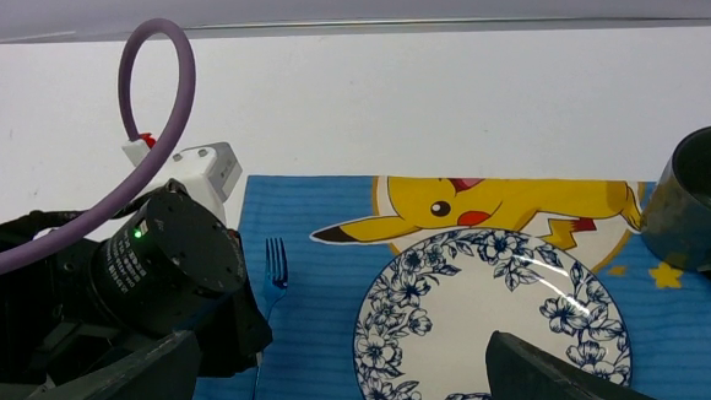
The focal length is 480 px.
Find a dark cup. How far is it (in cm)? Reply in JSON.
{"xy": [688, 228], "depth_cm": 36.8}
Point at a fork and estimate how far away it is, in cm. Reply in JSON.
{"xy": [276, 265], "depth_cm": 45.8}
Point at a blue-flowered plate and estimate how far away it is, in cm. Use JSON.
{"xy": [467, 284], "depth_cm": 43.0}
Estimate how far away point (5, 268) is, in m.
0.172
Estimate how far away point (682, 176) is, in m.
0.396
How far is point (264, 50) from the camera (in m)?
0.645
